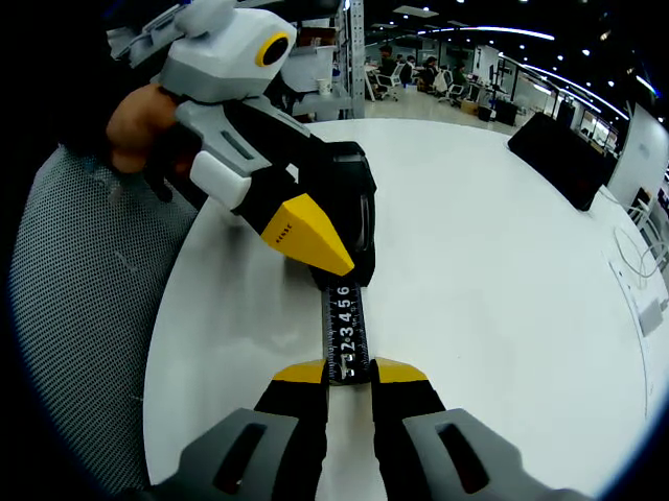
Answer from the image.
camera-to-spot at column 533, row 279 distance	15 cm.
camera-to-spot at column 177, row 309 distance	15 cm.
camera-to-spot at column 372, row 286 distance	16 cm.
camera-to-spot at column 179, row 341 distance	13 cm.
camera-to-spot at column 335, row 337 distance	12 cm.
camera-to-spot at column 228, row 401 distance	11 cm.
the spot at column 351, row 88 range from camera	72 cm.
